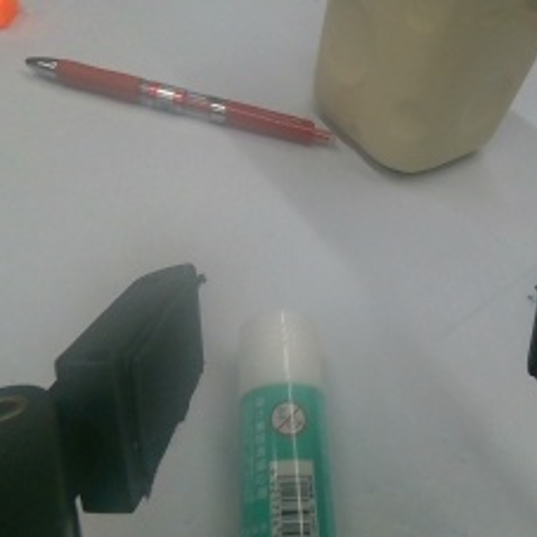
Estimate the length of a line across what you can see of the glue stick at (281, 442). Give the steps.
Real size ≈ 2.2 cm
Endpoints: (240, 446), (322, 439)
Apparent size = √((322 − 240)² + (446 − 439)²) = 82 px
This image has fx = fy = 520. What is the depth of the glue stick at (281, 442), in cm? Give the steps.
Depth = focal length × real size / apparent size = 520 × 2.2 / 82 = 14.0 cm
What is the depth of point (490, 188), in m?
0.263
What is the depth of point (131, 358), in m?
0.070
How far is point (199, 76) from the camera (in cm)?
27.2
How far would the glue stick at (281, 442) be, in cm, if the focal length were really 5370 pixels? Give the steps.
Depth = focal length × real size / apparent size = 5370 × 2.2 / 82 = 144.1 cm
